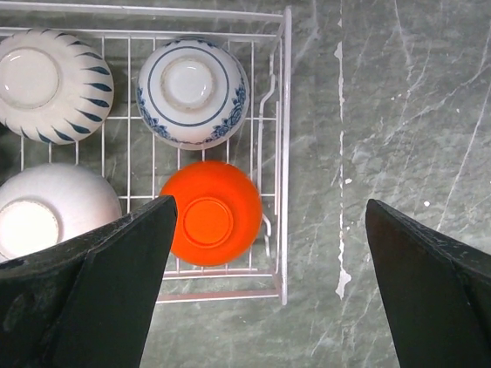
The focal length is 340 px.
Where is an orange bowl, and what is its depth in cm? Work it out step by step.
Location: (210, 213)
Opposite edges: (204, 161), (223, 263)
Size in pixels = √((223 − 204)² + (263 − 161)²) = 104 px
True size ≈ 10.4 cm
Distance from the camera = focal length × true size / size in pixels = 340 × 10.4 / 104 = 34.0 cm
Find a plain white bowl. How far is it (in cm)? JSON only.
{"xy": [47, 215], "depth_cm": 28.9}
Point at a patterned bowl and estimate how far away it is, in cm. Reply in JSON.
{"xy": [193, 93], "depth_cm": 31.1}
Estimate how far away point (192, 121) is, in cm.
32.2
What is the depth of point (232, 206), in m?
0.327
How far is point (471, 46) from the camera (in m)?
0.454
